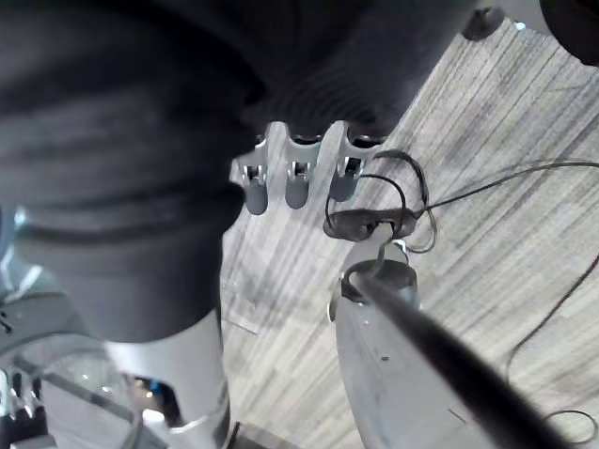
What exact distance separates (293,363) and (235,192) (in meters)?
1.063

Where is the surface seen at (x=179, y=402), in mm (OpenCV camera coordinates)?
(-33, 50, 76)

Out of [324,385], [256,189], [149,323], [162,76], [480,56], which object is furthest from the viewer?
[324,385]

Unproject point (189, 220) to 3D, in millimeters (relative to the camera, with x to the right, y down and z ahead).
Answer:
(-22, -1, 55)

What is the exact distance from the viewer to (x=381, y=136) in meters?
0.111

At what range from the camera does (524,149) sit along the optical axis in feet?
1.706

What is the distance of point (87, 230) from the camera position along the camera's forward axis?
5.0 centimetres

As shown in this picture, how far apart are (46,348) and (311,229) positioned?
60.3 cm

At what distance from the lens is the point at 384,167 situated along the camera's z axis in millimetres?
588

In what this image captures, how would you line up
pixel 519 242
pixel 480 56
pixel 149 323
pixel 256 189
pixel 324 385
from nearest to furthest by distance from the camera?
1. pixel 149 323
2. pixel 256 189
3. pixel 480 56
4. pixel 519 242
5. pixel 324 385

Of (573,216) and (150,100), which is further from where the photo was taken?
(573,216)

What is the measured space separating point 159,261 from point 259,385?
50.11 inches

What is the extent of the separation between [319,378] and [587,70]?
1.040 m

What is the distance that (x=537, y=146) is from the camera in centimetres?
51.2

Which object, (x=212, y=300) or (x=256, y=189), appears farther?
(x=256, y=189)

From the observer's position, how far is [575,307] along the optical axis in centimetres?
63.9

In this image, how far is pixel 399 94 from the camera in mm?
78

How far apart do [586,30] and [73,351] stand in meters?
0.900

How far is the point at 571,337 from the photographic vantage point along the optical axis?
0.677 m

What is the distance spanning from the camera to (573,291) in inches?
24.48

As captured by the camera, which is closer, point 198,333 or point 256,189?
point 198,333

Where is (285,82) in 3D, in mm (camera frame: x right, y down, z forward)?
(-3, -30, 61)

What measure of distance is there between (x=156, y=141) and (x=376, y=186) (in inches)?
23.60
